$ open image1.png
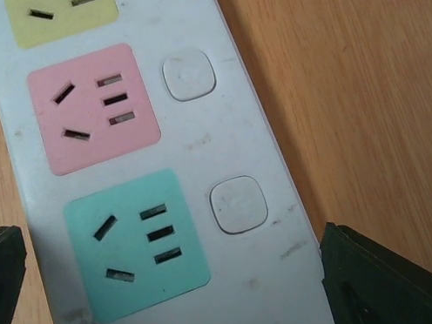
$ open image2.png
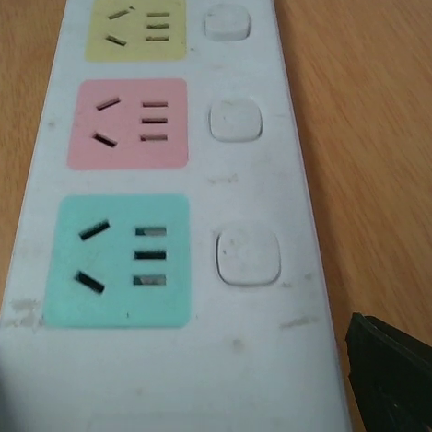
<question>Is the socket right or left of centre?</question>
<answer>left</answer>
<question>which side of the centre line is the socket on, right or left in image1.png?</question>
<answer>left</answer>
